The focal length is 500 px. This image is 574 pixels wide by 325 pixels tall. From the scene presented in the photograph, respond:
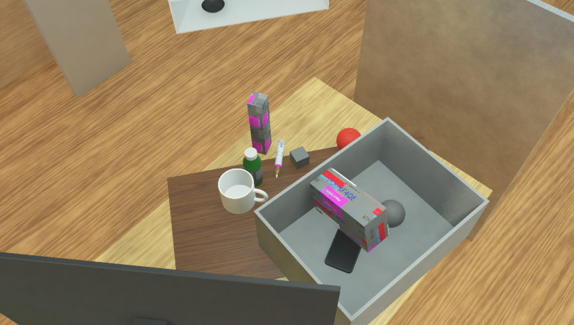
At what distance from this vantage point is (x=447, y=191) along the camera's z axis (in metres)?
1.161

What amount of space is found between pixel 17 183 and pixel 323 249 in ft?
5.083

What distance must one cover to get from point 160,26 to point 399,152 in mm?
1866

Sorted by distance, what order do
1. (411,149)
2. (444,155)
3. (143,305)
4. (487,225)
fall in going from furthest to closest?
(487,225)
(444,155)
(411,149)
(143,305)

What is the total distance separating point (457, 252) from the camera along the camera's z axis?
6.324ft

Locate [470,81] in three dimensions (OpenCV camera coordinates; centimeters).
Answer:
(52.6, -23.1, 144.4)

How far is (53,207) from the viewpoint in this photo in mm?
2069

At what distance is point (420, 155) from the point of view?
45.98 inches

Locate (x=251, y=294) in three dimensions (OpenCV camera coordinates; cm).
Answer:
(-4.8, 17.8, 68.1)

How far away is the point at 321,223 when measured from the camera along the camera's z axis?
4.042 ft

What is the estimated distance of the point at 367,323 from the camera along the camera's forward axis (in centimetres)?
108.8

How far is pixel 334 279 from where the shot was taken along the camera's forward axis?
3.777 ft

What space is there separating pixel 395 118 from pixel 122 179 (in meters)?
1.159

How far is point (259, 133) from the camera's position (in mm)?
1283

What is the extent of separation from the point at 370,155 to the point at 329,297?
0.668 meters

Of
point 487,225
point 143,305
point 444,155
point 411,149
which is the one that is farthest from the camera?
point 487,225

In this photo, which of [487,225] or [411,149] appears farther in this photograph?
[487,225]

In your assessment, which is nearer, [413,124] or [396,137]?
[396,137]

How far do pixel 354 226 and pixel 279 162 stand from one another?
1.089ft

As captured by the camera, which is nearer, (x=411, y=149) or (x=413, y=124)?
(x=411, y=149)

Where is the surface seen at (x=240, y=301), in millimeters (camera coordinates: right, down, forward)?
(-65, 195, 709)

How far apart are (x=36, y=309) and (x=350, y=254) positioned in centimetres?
65.6

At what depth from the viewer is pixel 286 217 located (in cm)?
118.6
